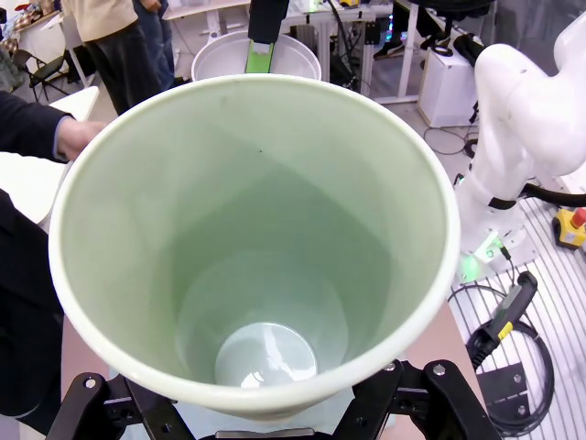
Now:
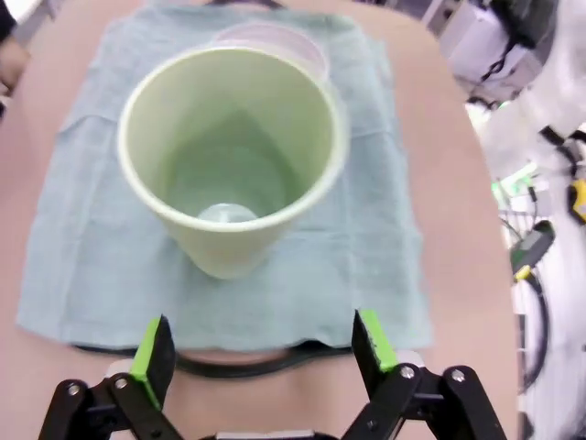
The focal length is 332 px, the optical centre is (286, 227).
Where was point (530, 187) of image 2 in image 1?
[502, 248]
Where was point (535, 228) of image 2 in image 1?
[517, 281]
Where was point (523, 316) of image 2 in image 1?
[519, 364]
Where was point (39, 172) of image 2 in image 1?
hidden
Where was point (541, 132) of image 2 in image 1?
[490, 204]
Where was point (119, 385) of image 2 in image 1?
on the gripper
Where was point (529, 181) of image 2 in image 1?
[500, 243]
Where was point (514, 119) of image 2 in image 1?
[467, 198]
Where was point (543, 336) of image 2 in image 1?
[545, 373]
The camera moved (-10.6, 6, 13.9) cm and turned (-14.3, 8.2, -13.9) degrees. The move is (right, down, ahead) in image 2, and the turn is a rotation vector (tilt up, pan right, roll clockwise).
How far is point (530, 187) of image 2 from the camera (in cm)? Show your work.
Match in image 1: (502, 248)
Lens distortion: too large to triangulate
Estimated depth ≈ 50.3 cm
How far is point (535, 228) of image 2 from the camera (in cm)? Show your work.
Match in image 1: (517, 281)
Lens distortion: too large to triangulate
Estimated depth ≈ 50.3 cm
